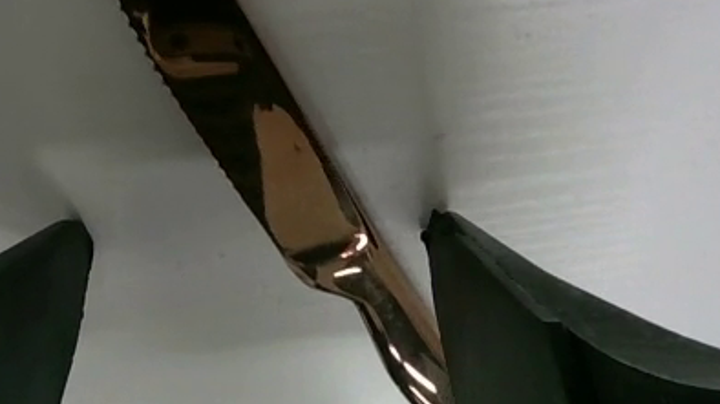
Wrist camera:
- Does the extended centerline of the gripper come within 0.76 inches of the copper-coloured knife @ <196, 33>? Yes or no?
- No.
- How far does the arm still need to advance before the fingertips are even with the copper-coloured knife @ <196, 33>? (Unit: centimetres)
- Approx. 0.8 centimetres.
